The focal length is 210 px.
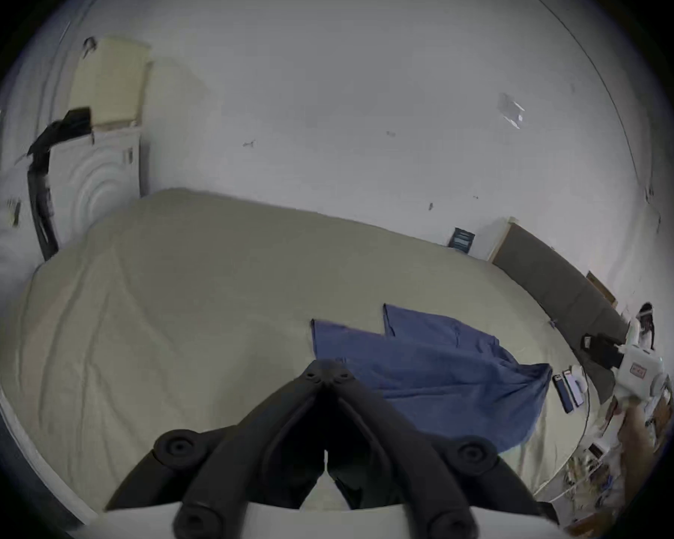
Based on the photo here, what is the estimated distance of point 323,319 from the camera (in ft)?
1.314

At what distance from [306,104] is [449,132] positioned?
710mm

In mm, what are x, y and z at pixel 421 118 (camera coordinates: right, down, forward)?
(413, -729, 807)

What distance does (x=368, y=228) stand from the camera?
3.183 ft

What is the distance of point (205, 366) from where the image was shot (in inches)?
9.78

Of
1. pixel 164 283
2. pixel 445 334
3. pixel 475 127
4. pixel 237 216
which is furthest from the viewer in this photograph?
pixel 475 127

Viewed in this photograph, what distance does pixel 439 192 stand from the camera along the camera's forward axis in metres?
1.019

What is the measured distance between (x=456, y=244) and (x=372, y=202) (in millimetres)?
615

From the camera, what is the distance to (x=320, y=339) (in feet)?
1.153

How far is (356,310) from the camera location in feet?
1.470

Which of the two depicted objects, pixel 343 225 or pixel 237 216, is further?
pixel 343 225

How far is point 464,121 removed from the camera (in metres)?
0.803

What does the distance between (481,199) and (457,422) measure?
123.4cm

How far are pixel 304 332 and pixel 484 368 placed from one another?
364mm

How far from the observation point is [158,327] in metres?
0.262

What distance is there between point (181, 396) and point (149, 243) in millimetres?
455

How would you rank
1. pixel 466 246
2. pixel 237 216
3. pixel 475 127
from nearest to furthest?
pixel 237 216, pixel 475 127, pixel 466 246

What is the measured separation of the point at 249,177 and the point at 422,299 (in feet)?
3.018

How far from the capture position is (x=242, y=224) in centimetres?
66.5

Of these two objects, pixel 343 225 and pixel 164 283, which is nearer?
pixel 164 283

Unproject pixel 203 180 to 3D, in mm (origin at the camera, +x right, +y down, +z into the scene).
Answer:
(-674, -460, 886)

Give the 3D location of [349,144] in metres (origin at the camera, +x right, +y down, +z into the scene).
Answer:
(0.062, -0.578, 0.872)

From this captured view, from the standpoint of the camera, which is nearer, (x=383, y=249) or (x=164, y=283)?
(x=164, y=283)
